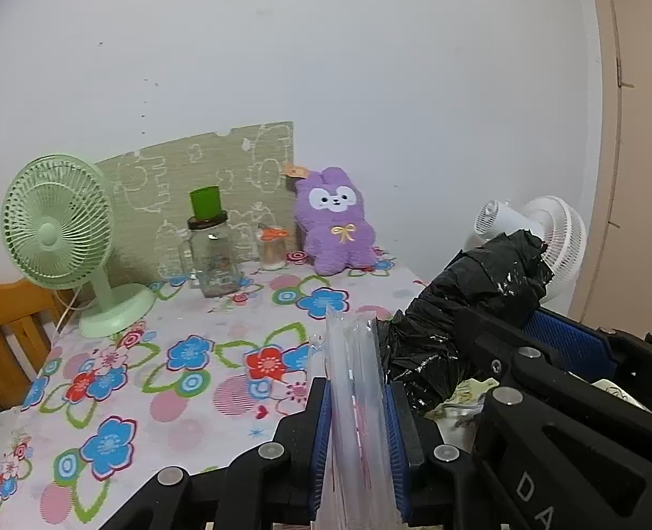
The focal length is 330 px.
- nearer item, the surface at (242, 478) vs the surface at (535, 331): The surface at (242, 478)
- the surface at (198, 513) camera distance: 58mm
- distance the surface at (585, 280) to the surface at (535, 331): 1271mm
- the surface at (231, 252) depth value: 571mm
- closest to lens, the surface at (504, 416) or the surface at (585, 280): The surface at (504, 416)
